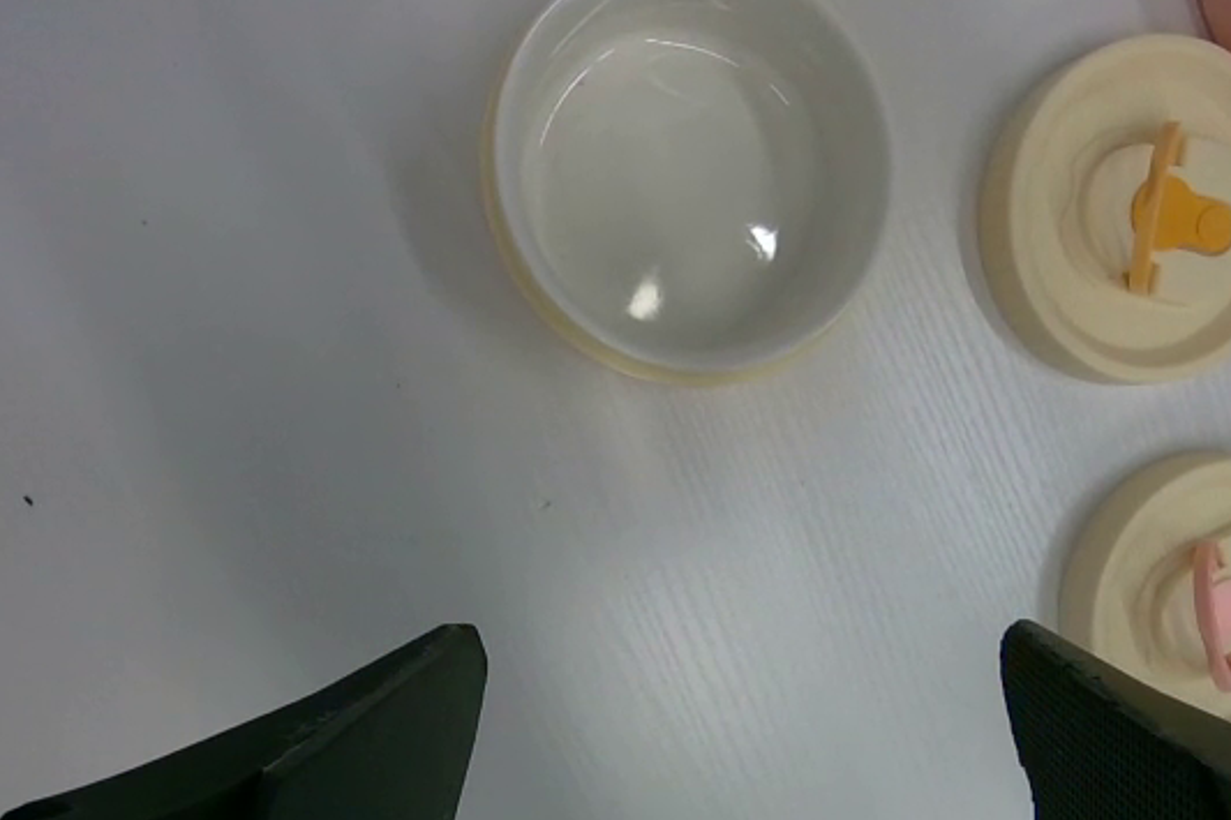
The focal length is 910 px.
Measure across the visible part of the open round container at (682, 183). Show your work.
Physical span: about 11.0 cm
Opposite edges: (483, 180), (890, 180)
Span in the image = 890 - 483 = 407 px
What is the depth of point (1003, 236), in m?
0.300
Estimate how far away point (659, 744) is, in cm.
31.6
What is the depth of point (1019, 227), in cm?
29.8
